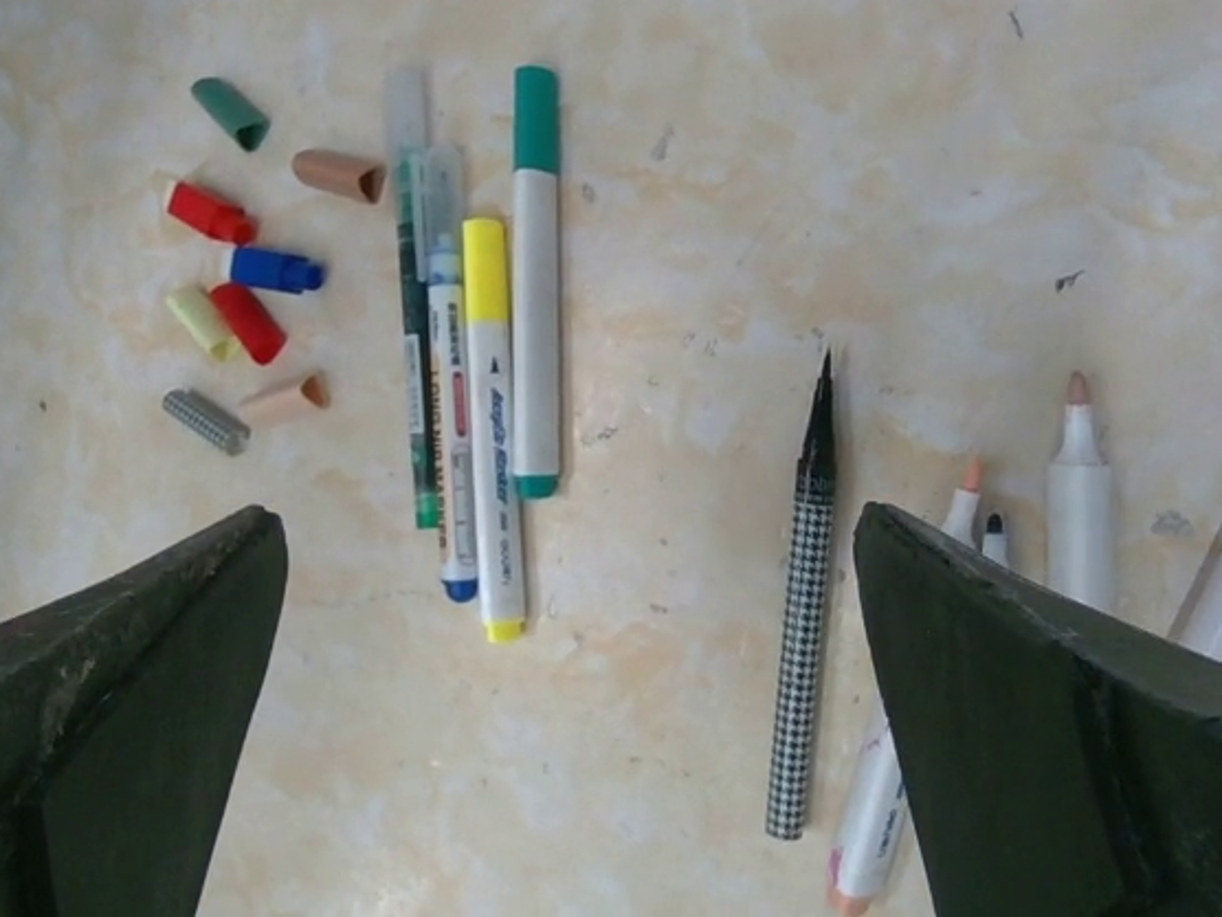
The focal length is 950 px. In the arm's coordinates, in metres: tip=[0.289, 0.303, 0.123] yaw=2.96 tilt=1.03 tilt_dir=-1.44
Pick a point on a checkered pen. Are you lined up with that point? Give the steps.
Checkered pen: at (803, 610)
Where the gripper would land if it went straight down: (765, 510)
Offset right in the image: about 0.012 m
Offset up in the image: about -0.024 m
Image right, in the arm's axes = (cos(yaw), sin(yaw)) = (cos(2.96), sin(2.96)) = (-0.984, 0.181)
Image up, in the arm's axes = (-sin(yaw), cos(yaw)) = (-0.181, -0.984)
Move = offset right * image right + offset up * image up = 0.012 * (-0.984, 0.181) + (-0.024) * (-0.181, -0.984) = (-0.007, 0.026) m
Goal = tip + move = (0.289, 0.303) + (-0.007, 0.026) = (0.282, 0.329) m
Length of the move = sqrt((-0.007)^2 + 0.026^2) = 0.027 m
Lined up (within 0.02 m)? 0.027 >= 0.02, so no
